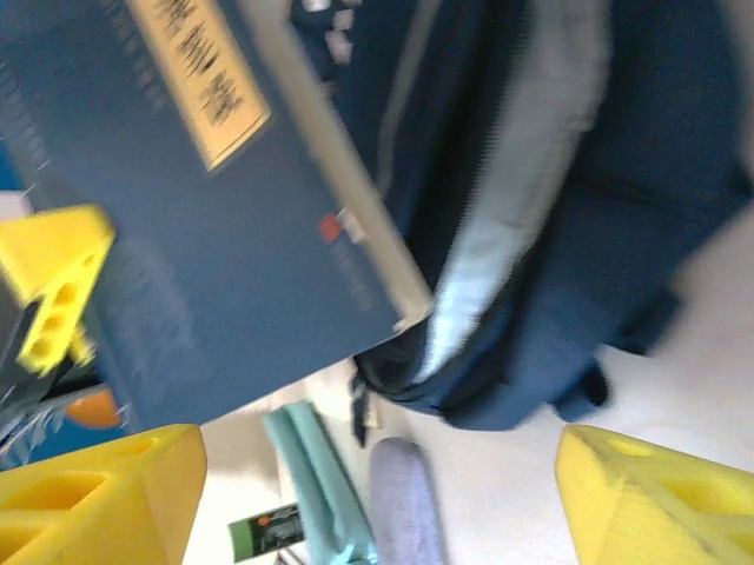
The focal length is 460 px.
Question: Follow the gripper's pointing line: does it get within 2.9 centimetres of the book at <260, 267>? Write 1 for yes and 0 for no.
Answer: 0

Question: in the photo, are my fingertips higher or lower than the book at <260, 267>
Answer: lower

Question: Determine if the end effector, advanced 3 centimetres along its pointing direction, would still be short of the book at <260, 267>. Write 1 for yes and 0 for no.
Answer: 1

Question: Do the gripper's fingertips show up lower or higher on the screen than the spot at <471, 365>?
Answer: lower

